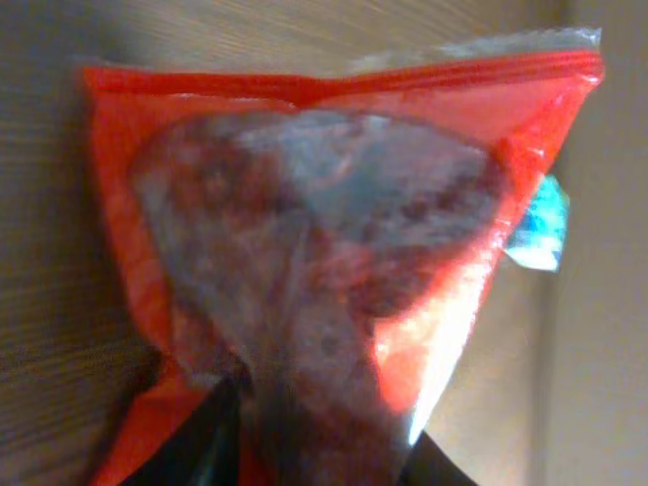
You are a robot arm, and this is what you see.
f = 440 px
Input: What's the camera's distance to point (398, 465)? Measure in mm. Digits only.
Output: 62
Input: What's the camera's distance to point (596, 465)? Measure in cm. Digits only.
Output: 47.2
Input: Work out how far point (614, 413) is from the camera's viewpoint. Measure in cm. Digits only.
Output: 45.6
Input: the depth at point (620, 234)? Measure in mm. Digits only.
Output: 436
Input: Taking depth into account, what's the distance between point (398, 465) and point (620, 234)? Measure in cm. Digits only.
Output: 46.5
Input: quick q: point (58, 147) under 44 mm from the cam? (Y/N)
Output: N
